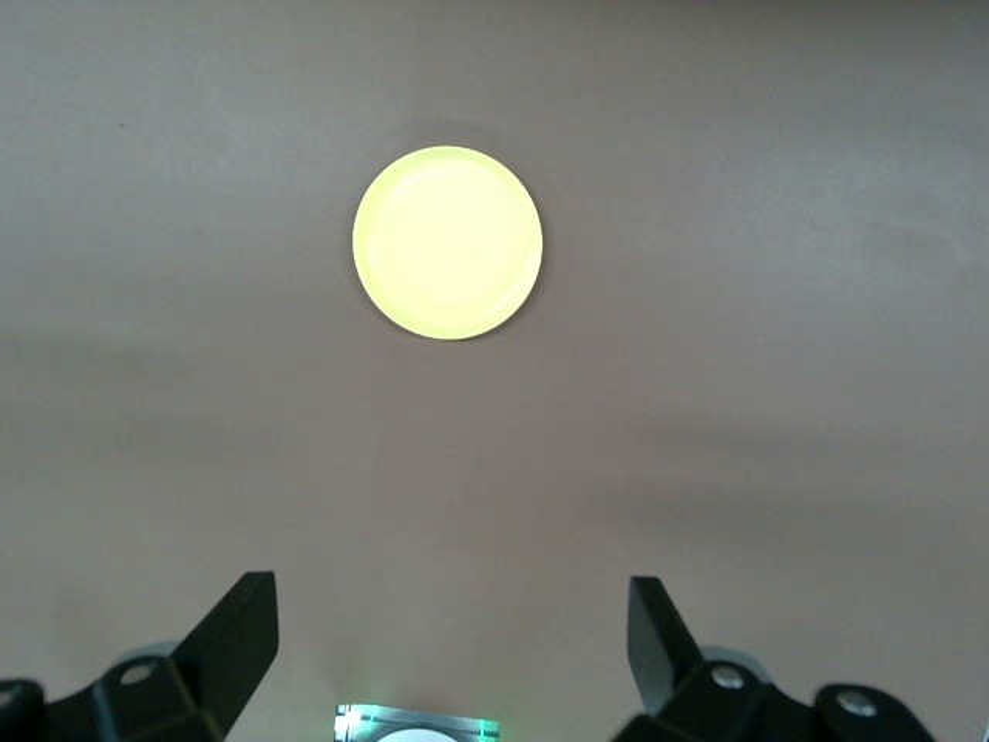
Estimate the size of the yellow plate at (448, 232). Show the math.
Real size ~ 18.7 cm
Opposite edges: (448, 147), (448, 339)
Size in the image = 339 - 147 = 192 px
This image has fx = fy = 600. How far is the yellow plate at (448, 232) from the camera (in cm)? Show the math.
Distance = focal length * real size / size in the image = 600 * 18.7 / 192 = 58.4 cm
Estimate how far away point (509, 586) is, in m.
0.673
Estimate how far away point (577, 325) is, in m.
0.615
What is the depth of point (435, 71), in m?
0.570
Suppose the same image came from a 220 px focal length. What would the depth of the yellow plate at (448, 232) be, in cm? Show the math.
Distance = focal length * real size / size in the image = 220 * 18.7 / 192 = 21.4 cm
